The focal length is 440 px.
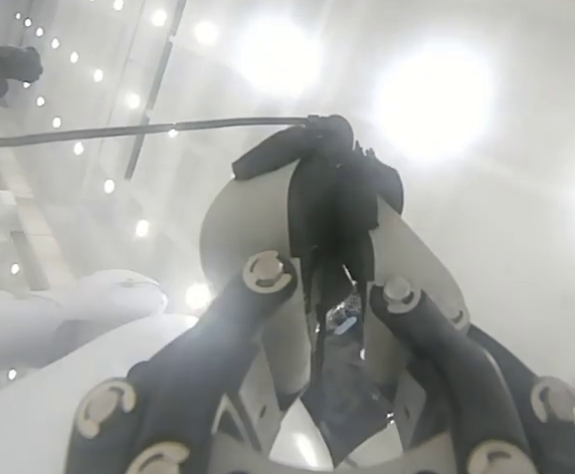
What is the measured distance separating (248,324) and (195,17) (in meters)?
5.40

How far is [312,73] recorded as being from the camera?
340.2 centimetres

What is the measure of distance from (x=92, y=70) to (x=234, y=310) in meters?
7.37

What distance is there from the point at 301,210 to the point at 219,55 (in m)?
4.70

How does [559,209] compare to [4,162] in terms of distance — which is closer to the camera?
[559,209]

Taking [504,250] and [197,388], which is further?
[504,250]

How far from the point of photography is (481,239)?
2471 mm

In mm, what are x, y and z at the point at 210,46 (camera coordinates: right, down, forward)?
(-769, -2009, 4545)

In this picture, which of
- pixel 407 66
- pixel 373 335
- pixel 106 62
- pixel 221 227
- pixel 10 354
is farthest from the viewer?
pixel 106 62

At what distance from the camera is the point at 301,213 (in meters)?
0.14

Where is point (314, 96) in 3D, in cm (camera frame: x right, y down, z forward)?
(22.5, -111.6, 336.4)

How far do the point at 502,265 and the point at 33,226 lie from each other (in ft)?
20.34

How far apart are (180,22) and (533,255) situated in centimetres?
449.5

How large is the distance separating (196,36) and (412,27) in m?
2.77

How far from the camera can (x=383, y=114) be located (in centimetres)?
289.1

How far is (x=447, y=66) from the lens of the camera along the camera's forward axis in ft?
8.40

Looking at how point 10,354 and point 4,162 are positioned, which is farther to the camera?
point 4,162

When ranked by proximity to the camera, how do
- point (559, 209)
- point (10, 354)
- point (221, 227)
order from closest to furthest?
1. point (221, 227)
2. point (10, 354)
3. point (559, 209)

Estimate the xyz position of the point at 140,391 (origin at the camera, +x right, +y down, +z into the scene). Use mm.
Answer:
(-26, 27, 91)

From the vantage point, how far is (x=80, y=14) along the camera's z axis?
22.014ft

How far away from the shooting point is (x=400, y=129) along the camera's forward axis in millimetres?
2794

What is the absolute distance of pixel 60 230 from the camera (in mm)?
6489

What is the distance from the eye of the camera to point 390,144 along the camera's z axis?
2.88 meters
